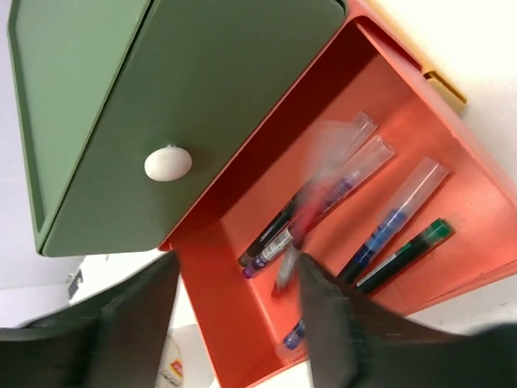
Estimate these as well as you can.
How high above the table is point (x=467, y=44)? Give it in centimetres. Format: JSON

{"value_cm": 0.0}

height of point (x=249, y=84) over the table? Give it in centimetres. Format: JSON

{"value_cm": 17.0}

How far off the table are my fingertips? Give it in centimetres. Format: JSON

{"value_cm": 16.9}

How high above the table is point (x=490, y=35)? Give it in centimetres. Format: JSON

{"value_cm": 0.0}

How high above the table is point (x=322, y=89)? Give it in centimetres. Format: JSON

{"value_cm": 8.8}

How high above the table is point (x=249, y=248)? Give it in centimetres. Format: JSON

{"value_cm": 8.6}

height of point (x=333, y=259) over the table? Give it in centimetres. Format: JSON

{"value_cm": 7.9}

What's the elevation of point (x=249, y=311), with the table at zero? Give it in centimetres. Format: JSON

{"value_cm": 8.9}

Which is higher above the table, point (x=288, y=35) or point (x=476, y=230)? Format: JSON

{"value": "point (x=288, y=35)"}

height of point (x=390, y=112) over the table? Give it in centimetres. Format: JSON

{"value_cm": 8.2}

